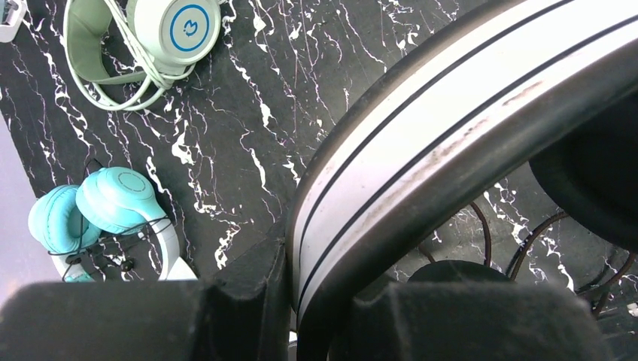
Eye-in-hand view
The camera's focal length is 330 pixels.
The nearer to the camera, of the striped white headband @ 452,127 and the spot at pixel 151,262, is the striped white headband @ 452,127.
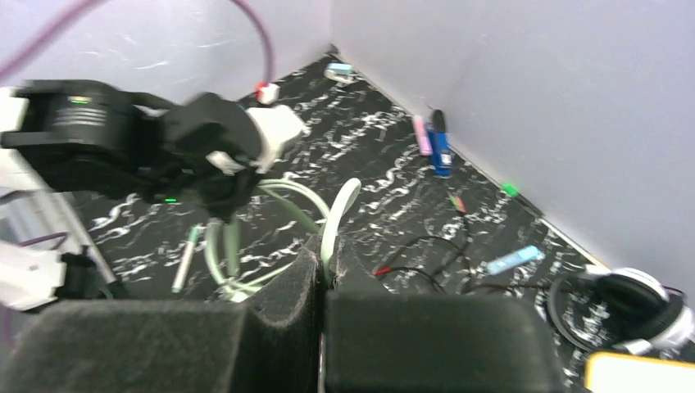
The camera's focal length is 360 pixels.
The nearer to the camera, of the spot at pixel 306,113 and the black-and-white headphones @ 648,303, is the black-and-white headphones @ 648,303.
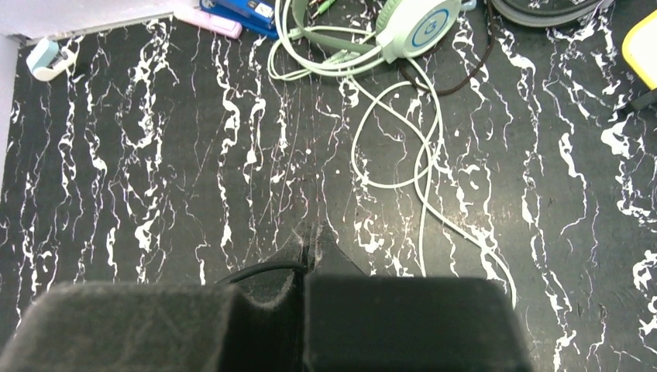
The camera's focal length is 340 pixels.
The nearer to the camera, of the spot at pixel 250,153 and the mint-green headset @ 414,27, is the mint-green headset @ 414,27.
